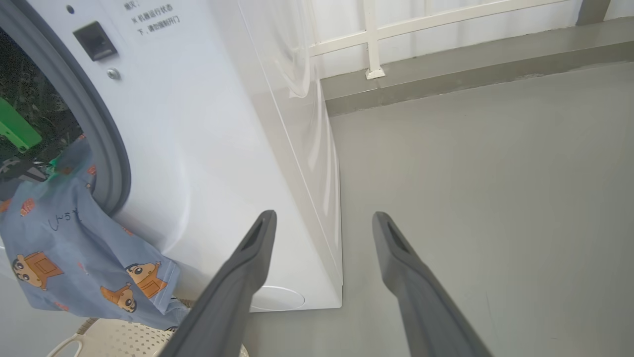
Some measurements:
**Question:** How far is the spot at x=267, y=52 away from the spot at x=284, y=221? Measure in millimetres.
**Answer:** Looks like 144 mm.

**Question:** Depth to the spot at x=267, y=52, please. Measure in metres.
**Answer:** Roughly 0.18 m from the viewpoint.

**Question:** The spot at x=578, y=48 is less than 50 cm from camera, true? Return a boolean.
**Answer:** False

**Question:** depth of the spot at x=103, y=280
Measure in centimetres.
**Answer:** About 26 cm from the camera.

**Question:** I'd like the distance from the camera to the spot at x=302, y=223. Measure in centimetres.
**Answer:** 23 cm or so.

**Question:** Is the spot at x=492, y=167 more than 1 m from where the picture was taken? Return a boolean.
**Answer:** False

